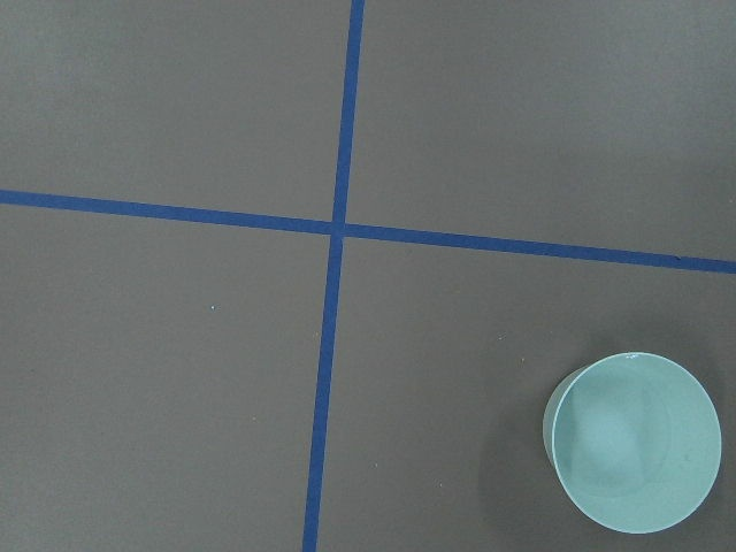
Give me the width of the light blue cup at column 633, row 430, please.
Roughly 12.0 cm
